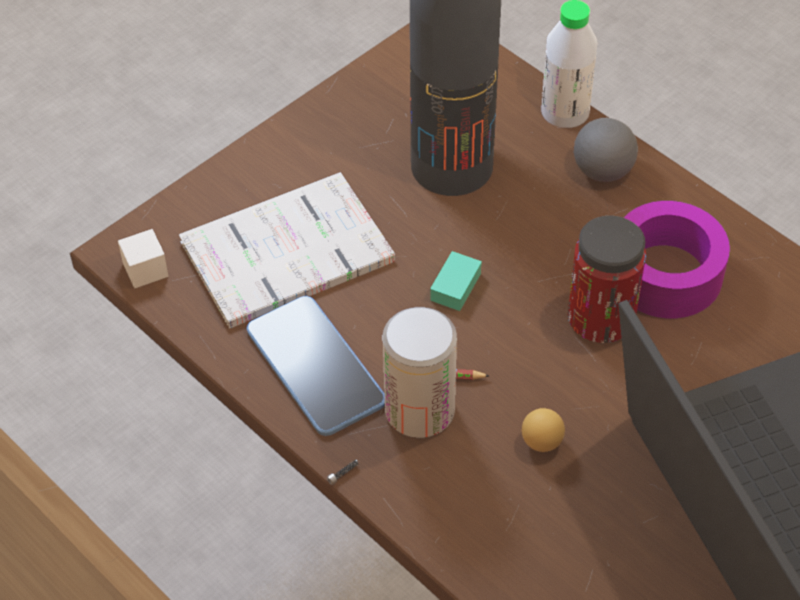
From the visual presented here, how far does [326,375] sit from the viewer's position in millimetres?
1561

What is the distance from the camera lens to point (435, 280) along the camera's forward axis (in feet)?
5.31

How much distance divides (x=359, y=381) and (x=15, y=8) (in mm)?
1658

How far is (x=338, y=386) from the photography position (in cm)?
155.3

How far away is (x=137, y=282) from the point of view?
5.363 feet

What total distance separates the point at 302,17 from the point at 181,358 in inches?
56.91

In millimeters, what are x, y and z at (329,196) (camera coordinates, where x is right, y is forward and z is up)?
(-73, 1697, 108)

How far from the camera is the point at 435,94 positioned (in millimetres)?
1600

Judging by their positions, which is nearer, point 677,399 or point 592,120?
point 677,399

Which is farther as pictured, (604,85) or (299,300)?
(604,85)

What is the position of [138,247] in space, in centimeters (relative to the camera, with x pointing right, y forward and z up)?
(-26.1, 162.6, 5.2)

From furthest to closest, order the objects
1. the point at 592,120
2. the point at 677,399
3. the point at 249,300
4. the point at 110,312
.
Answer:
the point at 110,312 > the point at 592,120 > the point at 249,300 > the point at 677,399

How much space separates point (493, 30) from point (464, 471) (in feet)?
1.38

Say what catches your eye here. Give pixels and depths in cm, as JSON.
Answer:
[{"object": "phone", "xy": [316, 365], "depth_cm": 156.9}, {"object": "block", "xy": [455, 281], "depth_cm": 161.7}]

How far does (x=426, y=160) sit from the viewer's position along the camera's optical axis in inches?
66.25

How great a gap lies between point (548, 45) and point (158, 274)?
18.48 inches

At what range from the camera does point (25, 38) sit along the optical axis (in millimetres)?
2903

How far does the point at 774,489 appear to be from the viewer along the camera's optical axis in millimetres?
1473
